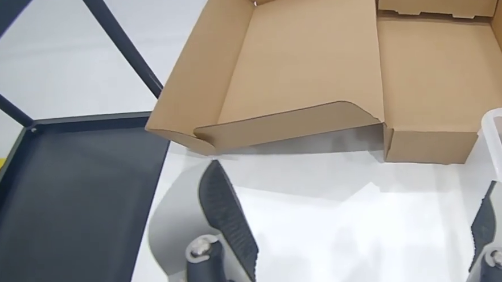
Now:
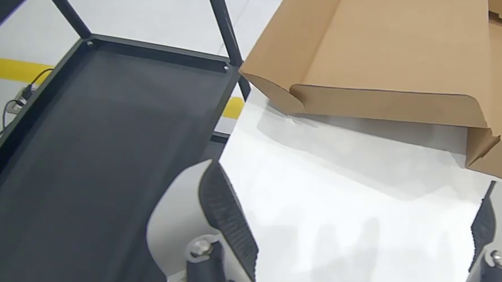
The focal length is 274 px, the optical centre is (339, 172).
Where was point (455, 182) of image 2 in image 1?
[376, 177]
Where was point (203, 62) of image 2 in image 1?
[143, 120]
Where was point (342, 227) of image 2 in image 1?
[277, 246]
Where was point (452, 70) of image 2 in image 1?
[346, 78]
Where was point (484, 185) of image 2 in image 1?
[404, 173]
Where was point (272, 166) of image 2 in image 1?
hidden
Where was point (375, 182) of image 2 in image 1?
[302, 196]
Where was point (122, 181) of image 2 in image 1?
[87, 251]
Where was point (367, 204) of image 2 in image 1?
[297, 219]
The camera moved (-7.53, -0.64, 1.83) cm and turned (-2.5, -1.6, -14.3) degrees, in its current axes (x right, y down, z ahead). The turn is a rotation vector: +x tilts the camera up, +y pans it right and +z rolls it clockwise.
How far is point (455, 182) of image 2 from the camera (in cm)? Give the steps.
Match in image 1: (376, 177)
Lens distortion: small
Corrected for the turn = (376, 177) rotated by (2.5, 1.6, 14.3) degrees = (383, 175)
Disparity in x = 383 - 455 = -72 px
Pixels from centre = 383 - 339 = 44 px
Depth = (focal length * move right - pixels from centre * move ahead) / disparity = (274 * (-7.53) - 44 * 1.83) / (-72) = (-2063.22 - 80.52) / (-72) = -2143.74 / (-72) = 29.8 cm
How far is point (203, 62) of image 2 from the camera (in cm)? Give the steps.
Match in image 1: (143, 120)
Lens distortion: too large to triangulate
Estimated depth ≈ 52.3 cm
